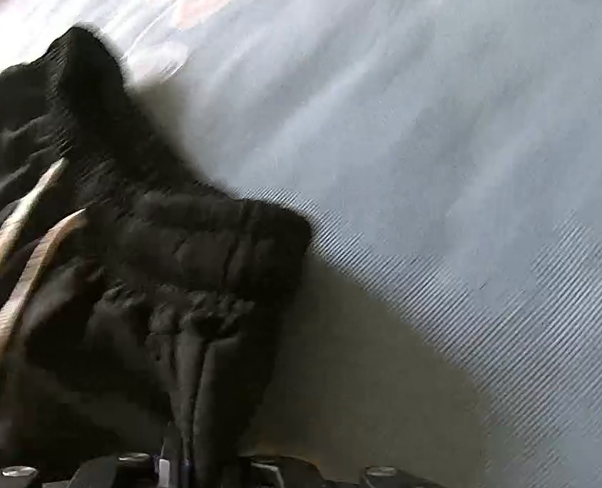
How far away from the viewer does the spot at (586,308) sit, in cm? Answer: Depth: 13.9 cm.
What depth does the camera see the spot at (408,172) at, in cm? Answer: Close to 18.6 cm.
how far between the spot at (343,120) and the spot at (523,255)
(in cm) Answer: Roughly 9.1 cm.
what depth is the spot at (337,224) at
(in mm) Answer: Looks like 190 mm.
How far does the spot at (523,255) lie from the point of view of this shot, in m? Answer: 0.155 m.
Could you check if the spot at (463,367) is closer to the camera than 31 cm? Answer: yep
